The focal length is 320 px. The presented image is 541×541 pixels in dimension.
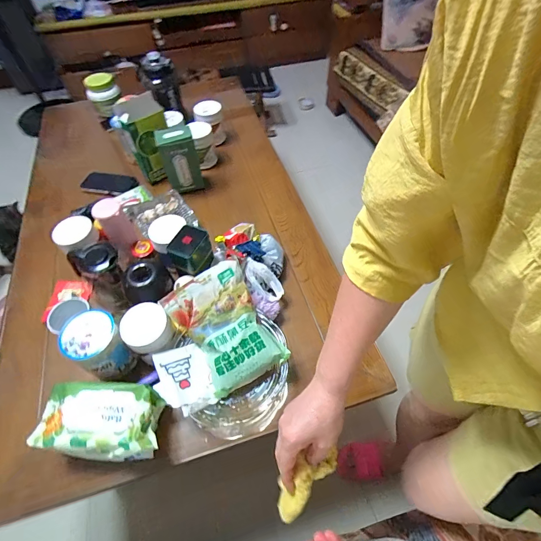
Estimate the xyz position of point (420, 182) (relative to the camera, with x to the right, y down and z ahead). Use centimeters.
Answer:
(11.5, -6.8, 24.6)

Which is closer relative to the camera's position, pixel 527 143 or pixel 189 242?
pixel 527 143

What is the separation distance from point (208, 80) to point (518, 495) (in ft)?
8.082

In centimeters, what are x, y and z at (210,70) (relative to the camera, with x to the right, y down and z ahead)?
(-39.8, -133.7, 214.6)

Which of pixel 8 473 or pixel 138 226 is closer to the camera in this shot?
pixel 8 473

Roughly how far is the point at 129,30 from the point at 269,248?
7.276 ft

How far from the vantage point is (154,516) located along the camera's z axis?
984mm

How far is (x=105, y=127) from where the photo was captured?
1.199 meters

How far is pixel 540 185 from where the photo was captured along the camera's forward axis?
0.601 feet

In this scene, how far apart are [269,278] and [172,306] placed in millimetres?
221

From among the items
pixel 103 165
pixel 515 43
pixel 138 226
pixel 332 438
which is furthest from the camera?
pixel 103 165

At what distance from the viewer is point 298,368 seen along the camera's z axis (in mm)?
684

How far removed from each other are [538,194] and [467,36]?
97 mm

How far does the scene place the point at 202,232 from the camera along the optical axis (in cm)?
70.8

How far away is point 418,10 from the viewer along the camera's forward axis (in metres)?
1.632

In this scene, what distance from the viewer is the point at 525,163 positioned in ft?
0.604

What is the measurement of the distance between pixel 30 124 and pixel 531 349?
261.4 cm

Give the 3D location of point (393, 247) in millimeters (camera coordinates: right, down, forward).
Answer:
(116, -22, 303)

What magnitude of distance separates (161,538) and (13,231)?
4.223 ft

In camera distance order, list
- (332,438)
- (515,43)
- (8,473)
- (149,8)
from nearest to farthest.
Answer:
(515,43) → (332,438) → (8,473) → (149,8)

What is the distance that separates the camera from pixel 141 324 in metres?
0.608

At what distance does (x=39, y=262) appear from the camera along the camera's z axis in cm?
93.4

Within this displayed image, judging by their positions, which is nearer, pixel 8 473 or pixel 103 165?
pixel 8 473
